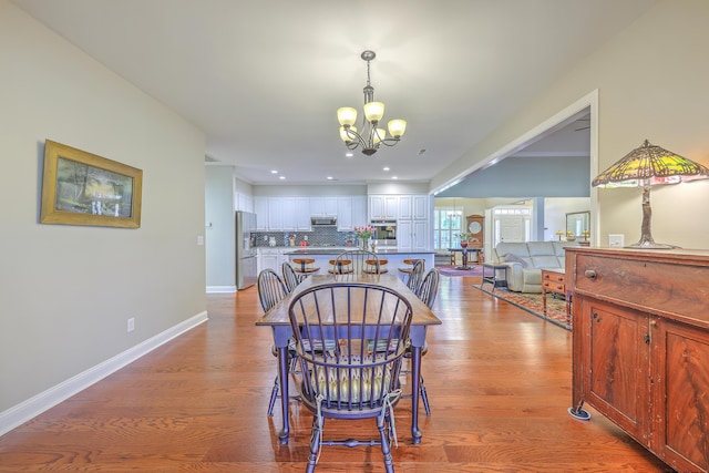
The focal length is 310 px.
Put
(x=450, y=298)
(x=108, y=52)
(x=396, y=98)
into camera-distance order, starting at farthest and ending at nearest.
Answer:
(x=450, y=298) → (x=396, y=98) → (x=108, y=52)

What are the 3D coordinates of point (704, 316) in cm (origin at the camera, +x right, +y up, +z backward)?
(130, -30, -115)

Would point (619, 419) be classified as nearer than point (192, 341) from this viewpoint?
Yes

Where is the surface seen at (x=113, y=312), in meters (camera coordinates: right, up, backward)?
(-2.08, -0.66, -2.66)

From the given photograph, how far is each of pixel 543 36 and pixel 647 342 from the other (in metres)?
2.01

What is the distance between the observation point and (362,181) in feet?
25.8

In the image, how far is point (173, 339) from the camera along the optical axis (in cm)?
342

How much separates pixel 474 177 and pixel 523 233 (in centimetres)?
586

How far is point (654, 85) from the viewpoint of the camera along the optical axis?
1833 mm

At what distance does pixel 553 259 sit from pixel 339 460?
239 inches

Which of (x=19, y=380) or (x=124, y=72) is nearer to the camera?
(x=19, y=380)

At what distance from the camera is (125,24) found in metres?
2.04

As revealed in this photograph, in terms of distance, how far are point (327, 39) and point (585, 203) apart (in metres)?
10.0

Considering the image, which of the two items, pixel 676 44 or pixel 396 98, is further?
pixel 396 98

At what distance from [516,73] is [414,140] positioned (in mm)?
1957

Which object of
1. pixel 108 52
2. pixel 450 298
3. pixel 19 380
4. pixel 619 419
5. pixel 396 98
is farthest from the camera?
pixel 450 298

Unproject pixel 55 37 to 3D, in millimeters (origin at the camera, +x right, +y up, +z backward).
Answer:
(-2055, 1373, -2127)

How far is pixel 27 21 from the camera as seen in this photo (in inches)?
76.1

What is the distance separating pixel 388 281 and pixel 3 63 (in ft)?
9.83

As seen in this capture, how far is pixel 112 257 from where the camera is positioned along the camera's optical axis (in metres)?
2.66

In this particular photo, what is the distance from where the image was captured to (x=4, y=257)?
5.99 ft

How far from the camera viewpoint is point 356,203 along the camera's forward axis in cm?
807

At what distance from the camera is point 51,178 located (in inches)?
81.5
